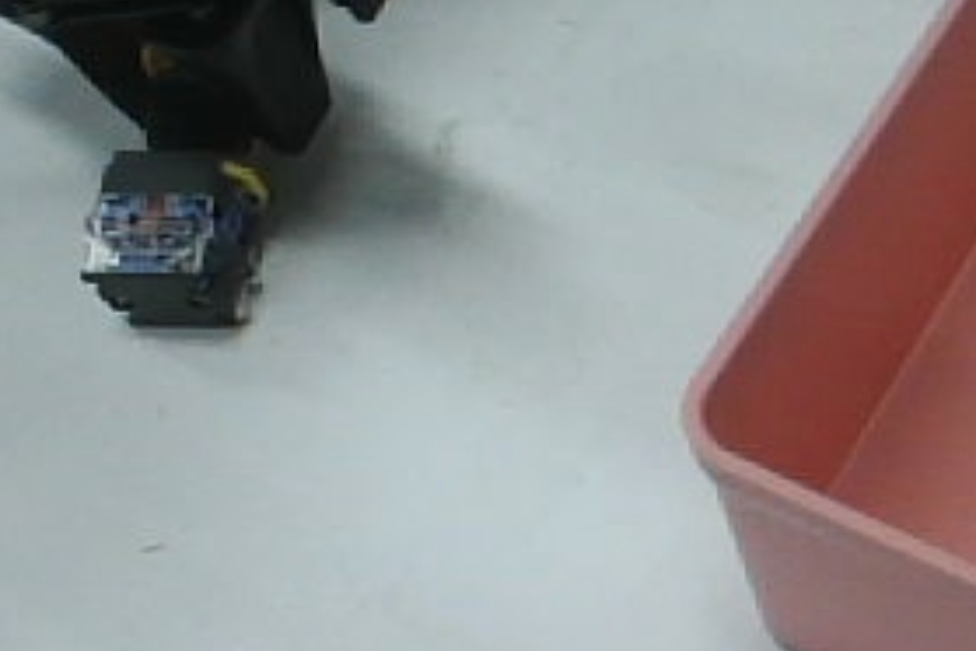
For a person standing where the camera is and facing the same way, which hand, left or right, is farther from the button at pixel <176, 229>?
Right

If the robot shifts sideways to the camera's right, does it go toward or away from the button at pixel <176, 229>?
Away from

